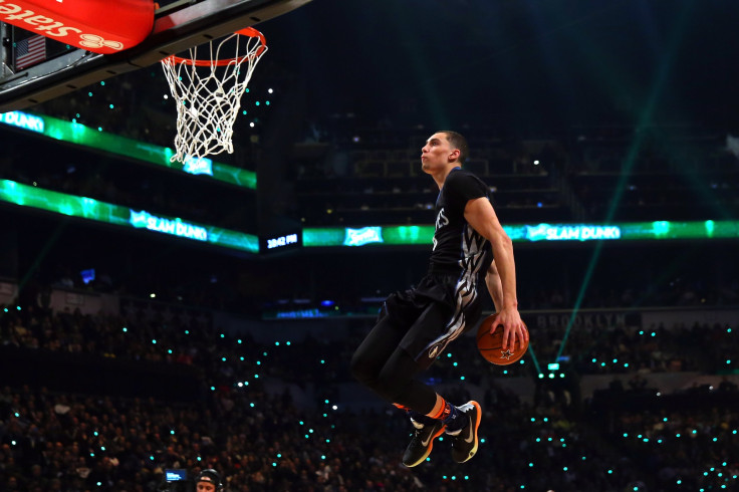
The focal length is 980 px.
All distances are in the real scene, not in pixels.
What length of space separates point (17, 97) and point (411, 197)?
29526 mm

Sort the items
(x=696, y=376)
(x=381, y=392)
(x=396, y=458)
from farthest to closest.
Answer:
(x=696, y=376) > (x=396, y=458) > (x=381, y=392)

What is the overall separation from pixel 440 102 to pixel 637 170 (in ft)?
27.2

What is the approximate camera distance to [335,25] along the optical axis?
35.4 metres

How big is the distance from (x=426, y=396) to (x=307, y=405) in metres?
27.6

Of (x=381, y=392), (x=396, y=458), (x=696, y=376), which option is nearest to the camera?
(x=381, y=392)

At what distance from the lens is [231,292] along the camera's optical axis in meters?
38.0

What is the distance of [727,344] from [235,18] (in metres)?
30.5

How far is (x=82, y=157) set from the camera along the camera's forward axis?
31.4m

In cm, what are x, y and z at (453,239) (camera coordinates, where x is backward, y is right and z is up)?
(-687, 59, 5)

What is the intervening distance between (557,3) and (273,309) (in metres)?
15.4

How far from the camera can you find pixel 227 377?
3016 cm

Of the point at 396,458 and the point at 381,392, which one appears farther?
the point at 396,458

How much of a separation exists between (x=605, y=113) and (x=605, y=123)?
1.95 feet

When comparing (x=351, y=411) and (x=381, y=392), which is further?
(x=351, y=411)

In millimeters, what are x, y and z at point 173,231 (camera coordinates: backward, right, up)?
(-33812, -6769, 502)

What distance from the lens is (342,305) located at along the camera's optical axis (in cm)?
3703

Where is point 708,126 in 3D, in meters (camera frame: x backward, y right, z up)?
(-39.72, 13.73, 4.86)

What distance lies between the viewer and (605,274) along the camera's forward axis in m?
39.3

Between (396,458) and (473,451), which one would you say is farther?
(396,458)

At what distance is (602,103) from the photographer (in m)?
40.4

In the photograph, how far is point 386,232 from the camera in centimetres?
3681

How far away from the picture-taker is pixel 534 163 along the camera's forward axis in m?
37.8
